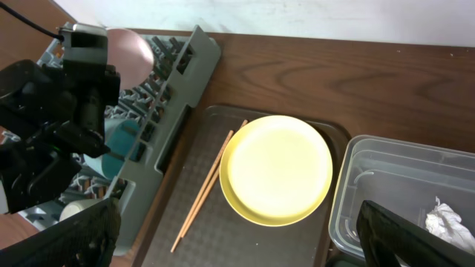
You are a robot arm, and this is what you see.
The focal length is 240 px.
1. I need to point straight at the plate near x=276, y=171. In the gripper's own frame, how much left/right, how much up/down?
It's 6.8 cm right and 15.8 cm down in the gripper's frame.
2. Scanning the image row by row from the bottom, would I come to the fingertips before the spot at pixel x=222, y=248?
No.
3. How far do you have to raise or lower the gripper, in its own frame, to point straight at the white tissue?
It's 15.4 cm down.
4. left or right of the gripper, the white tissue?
Right, I think.
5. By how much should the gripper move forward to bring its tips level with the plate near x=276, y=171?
27.2 cm or so.
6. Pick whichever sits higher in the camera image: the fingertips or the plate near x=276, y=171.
The plate near x=276, y=171 is higher in the camera image.
